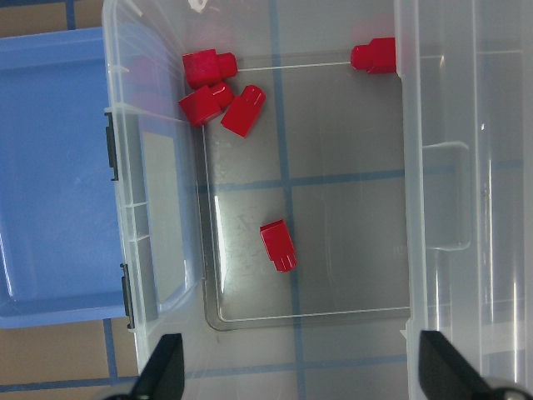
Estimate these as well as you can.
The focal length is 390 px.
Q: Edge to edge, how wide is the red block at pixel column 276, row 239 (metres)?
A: approximately 0.030 m
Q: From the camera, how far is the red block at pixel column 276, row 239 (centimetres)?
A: approximately 43.9 cm
